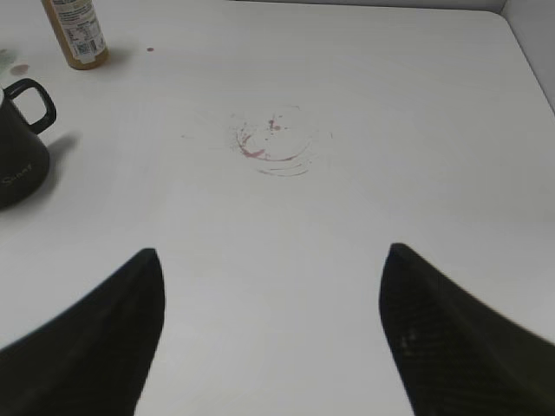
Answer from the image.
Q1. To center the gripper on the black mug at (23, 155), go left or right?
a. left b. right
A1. a. left

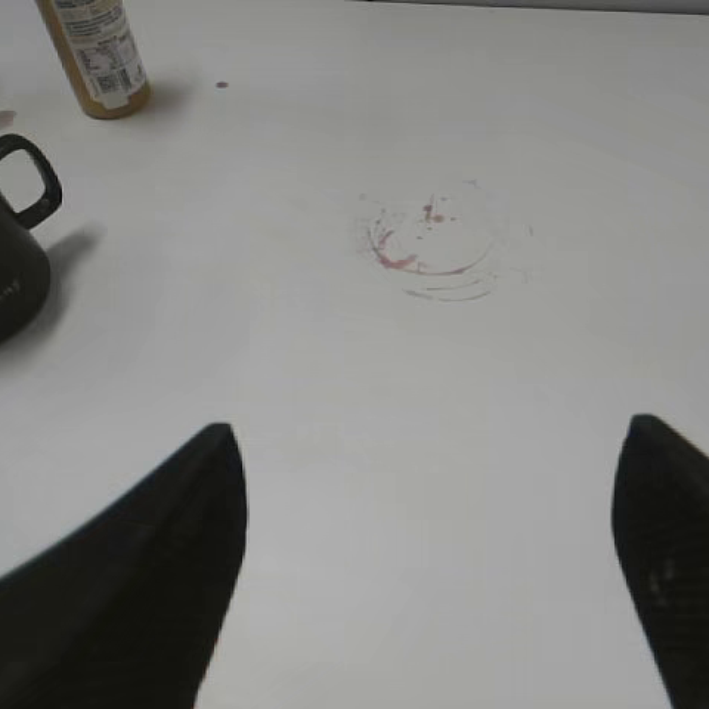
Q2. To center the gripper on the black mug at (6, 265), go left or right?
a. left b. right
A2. a. left

